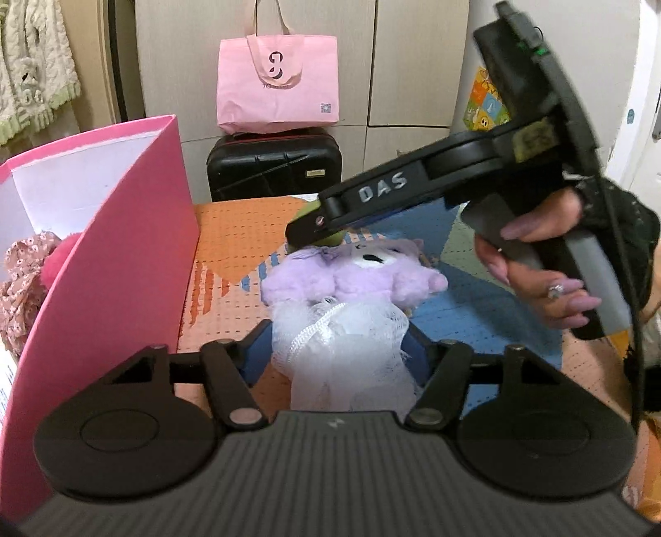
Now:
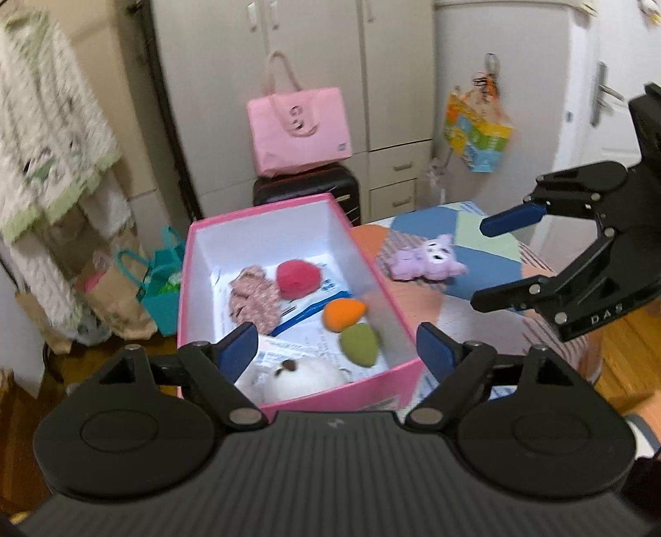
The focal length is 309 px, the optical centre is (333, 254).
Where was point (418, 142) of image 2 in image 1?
[432, 127]
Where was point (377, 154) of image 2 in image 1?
[377, 132]
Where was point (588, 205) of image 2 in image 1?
moved
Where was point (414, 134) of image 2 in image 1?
[428, 116]
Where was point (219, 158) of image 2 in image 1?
[180, 107]
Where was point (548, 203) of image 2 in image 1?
moved
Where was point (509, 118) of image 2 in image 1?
hidden
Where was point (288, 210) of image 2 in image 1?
[110, 144]
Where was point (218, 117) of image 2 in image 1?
[185, 58]
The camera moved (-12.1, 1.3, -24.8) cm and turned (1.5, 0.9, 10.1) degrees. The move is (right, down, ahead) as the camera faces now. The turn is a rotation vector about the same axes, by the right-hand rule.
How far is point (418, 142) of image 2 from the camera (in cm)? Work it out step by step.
In image 1: (432, 127)
Lens distortion: too large to triangulate
Depth by eye ≈ 127.9 cm
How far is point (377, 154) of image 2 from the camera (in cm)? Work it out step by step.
In image 1: (377, 132)
Lens distortion: too large to triangulate
Depth by eye ≈ 123.3 cm
